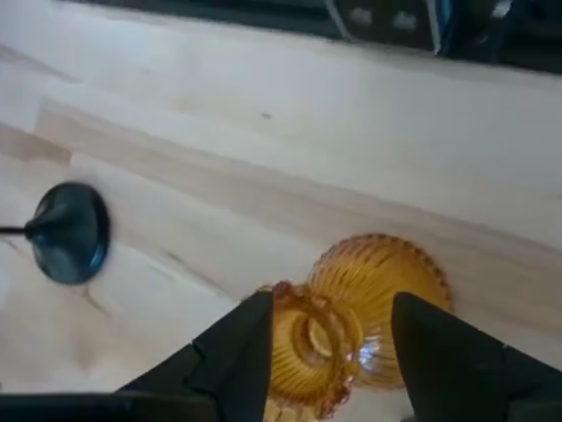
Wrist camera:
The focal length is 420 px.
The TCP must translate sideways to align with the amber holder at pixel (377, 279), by two centimetres to the right.
